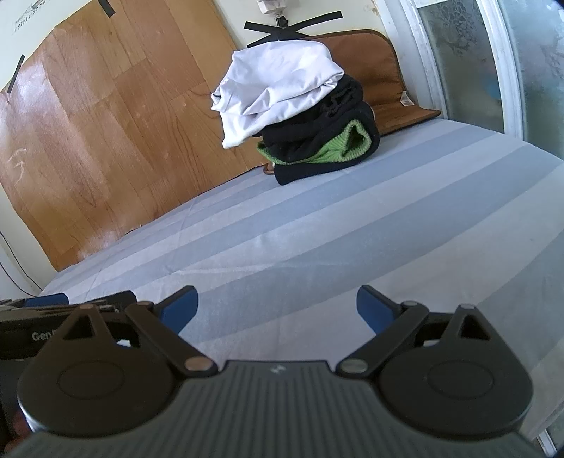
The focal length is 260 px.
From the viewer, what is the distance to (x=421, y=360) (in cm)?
5.5

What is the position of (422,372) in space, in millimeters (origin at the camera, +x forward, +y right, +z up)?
(50, 33, -34)

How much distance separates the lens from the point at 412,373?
0.05 m

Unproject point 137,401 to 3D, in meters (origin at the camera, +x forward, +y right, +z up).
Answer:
(0.039, -0.029, -0.034)

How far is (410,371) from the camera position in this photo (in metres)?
0.05

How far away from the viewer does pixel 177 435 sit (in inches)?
1.31

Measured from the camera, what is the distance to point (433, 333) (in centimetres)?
8.0

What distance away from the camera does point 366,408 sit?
41 mm

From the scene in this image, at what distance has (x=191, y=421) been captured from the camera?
0.04m

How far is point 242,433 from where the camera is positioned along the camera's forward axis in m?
0.04

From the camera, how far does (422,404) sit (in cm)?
3.9

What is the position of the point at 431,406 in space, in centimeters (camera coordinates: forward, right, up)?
(3.8, 3.0, -3.6)
